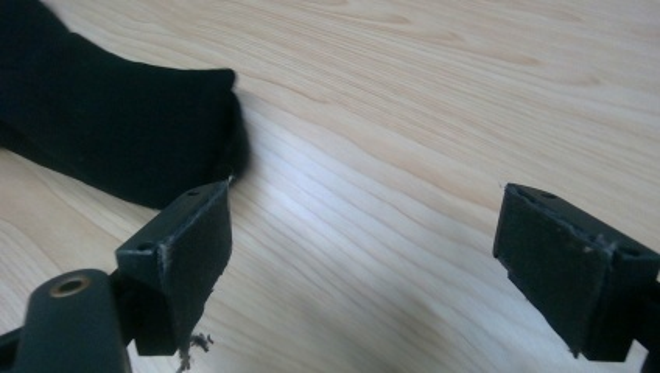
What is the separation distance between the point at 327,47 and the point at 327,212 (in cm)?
12.0

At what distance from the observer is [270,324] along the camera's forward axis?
0.126 m

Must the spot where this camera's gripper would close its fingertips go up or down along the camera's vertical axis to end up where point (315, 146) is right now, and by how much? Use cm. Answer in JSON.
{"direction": "up", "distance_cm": 2.6}

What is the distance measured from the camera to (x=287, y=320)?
12.6cm

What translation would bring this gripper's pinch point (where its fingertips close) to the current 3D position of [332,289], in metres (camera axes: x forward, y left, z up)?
(0.019, 0.008, -0.034)

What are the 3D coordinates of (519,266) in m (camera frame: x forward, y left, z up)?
(0.087, -0.049, -0.021)

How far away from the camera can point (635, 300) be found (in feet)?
0.205

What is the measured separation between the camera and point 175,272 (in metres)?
0.068

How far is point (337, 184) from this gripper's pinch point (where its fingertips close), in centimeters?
4.7

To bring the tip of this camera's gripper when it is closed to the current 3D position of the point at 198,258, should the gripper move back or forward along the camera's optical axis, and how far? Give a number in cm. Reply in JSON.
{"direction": "back", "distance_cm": 3.4}

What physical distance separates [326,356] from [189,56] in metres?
0.196

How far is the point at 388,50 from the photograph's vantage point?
0.698ft

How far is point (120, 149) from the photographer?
6.53 inches

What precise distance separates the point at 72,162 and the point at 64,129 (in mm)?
23

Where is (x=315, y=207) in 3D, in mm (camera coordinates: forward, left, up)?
(152, 6, -10)

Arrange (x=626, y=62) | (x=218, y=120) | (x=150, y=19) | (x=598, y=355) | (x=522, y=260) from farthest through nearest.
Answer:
(x=150, y=19)
(x=626, y=62)
(x=218, y=120)
(x=522, y=260)
(x=598, y=355)

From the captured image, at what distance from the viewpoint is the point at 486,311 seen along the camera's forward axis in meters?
0.125

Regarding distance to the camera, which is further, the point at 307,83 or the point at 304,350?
the point at 307,83

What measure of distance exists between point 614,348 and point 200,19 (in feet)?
0.901

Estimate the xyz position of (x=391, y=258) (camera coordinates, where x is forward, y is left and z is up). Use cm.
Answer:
(13.8, -2.5, -3.0)

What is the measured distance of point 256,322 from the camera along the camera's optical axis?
126mm

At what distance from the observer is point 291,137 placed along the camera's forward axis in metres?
0.176

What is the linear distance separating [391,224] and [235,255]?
6.7cm

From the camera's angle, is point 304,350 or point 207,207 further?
point 304,350

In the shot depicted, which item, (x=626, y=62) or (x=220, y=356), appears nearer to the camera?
(x=220, y=356)

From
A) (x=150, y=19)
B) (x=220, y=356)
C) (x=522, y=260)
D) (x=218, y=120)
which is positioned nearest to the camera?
(x=522, y=260)

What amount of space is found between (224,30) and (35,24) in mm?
120
